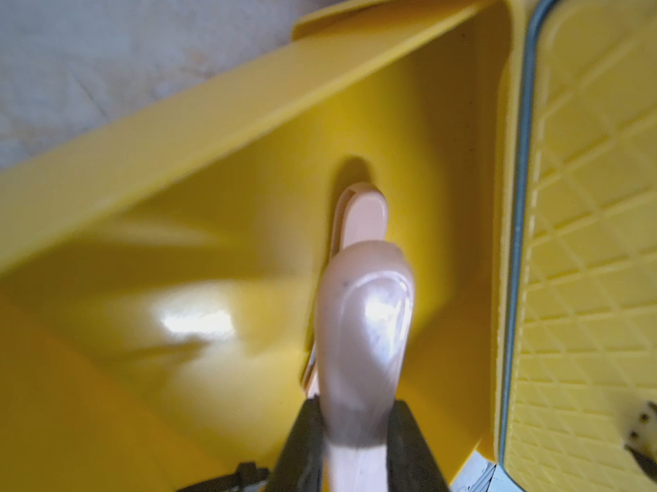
move needed by the fingertips to reach the pink fruit knife @ (365, 321), gripper frame
=> right by 5 millimetres, up by 35 millimetres, back by 5 millimetres
